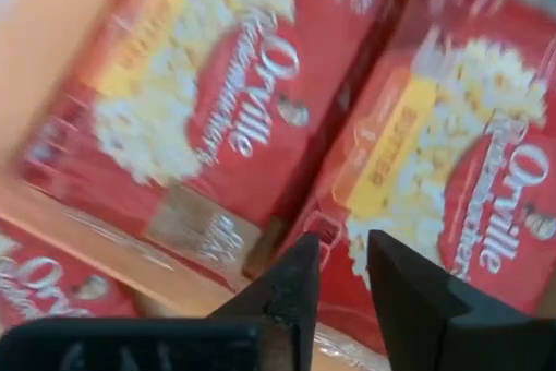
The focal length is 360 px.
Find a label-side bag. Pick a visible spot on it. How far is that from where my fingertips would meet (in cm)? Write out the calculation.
Where the fingertips would meet: pixel (340, 244), depth ≈ 10.9 cm
Label-side bag: pixel (200, 107), depth ≈ 13.6 cm
Ahead = object depth - fingertip depth = 13.6 - 10.9 = 2.7 cm
Right of the fingertips ≈ -5.1 cm
Down from the fingertips ≈ -4.8 cm
Straight-line distance = sqrt(ahead^2 + right^2 + down^2) = sqrt(2.7^2 + (-5.1)^2 + (-4.8)^2) = 7.5 cm
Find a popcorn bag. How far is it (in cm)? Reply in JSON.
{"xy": [23, 282], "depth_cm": 16.0}
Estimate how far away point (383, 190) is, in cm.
13.4
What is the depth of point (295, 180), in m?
0.139
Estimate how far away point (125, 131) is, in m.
0.132
